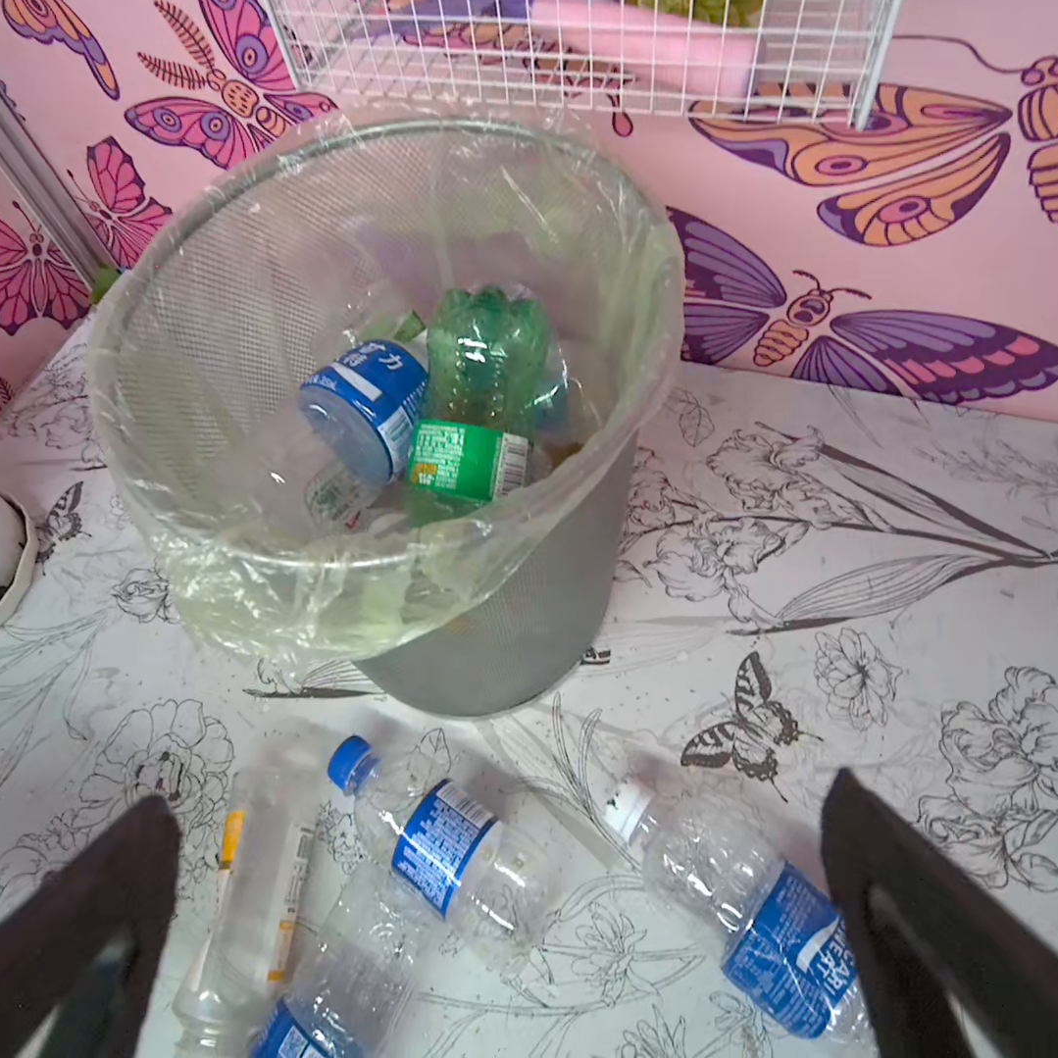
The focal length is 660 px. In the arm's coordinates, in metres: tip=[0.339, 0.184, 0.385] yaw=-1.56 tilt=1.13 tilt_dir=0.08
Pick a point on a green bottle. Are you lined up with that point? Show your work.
Green bottle: at (482, 371)
Spot straight below the gripper: (590, 965)
Gap right in the image: about -0.026 m
Gap up in the image: about 0.203 m
Image right, in the arm's axes = (cos(yaw), sin(yaw)) = (cos(-1.56), sin(-1.56)) = (0.011, -1.000)
Image up, in the arm's axes = (-sin(yaw), cos(yaw)) = (1.000, 0.011)
Move = gap right * image right + gap up * image up = -0.026 * (0.011, -1.000) + 0.203 * (1.000, 0.011) = (0.203, 0.028) m
Goal = tip + move = (0.339, 0.184) + (0.203, 0.028) = (0.542, 0.212) m
Distance to move = sqrt(0.203^2 + 0.028^2) = 0.205 m
Lined up (within 0.02 m)? 0.205 >= 0.02, so no
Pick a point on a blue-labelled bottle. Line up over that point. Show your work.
Blue-labelled bottle: at (363, 400)
Spot straight below the gripper: (590, 965)
Gap right in the image: about -0.086 m
Gap up in the image: about 0.198 m
Image right, in the arm's axes = (cos(yaw), sin(yaw)) = (cos(-1.56), sin(-1.56)) = (0.011, -1.000)
Image up, in the arm's axes = (-sin(yaw), cos(yaw)) = (1.000, 0.011)
Move = gap right * image right + gap up * image up = -0.086 * (0.011, -1.000) + 0.198 * (1.000, 0.011) = (0.197, 0.088) m
Goal = tip + move = (0.339, 0.184) + (0.197, 0.088) = (0.536, 0.272) m
Distance to move = sqrt(0.197^2 + 0.088^2) = 0.216 m
Lined up before the move (within 0.02 m)? 0.216 >= 0.02, so no
